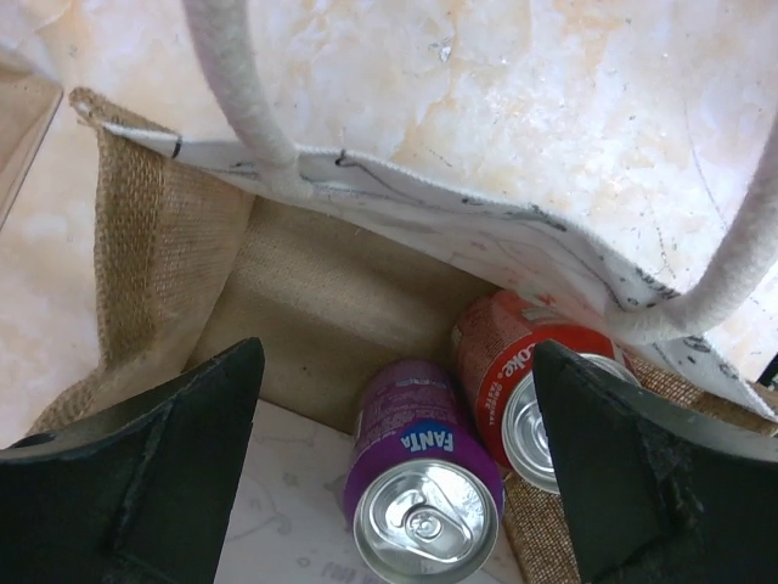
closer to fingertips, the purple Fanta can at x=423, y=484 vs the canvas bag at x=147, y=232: purple Fanta can
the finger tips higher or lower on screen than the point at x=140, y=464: higher
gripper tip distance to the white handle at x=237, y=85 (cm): 9.2
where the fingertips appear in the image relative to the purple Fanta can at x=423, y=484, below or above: above
